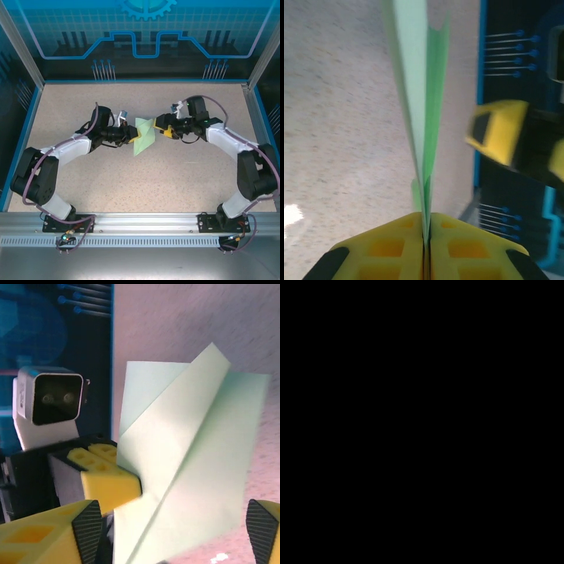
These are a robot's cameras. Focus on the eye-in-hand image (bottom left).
Query: Determine whether the paper near (199, 459) is positioned to the right of the gripper in the frame. Yes or no?
Result: Yes.
Query: Distance from the jaw tips to the paper near (199, 459) along the approach axis, in millimeters? Tell me briefly.
Result: Approx. 46 mm.
